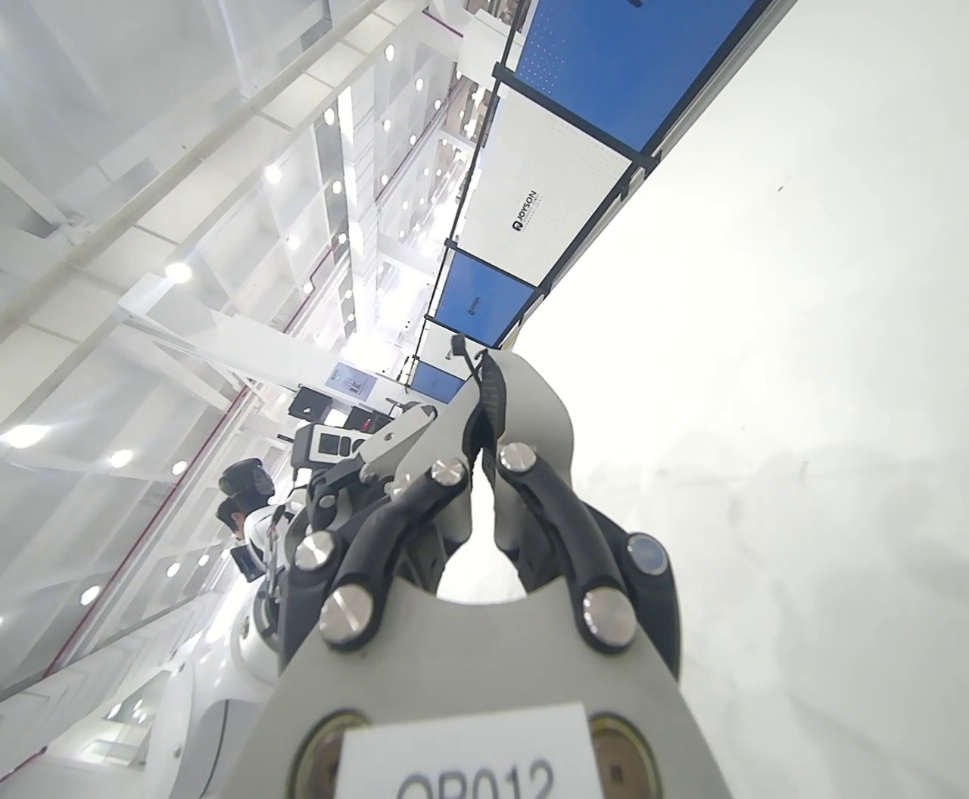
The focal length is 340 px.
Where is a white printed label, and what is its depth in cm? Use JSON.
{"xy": [536, 753], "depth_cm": 4.7}
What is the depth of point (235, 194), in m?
4.221
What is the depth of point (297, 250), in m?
5.880
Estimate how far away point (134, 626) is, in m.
5.458
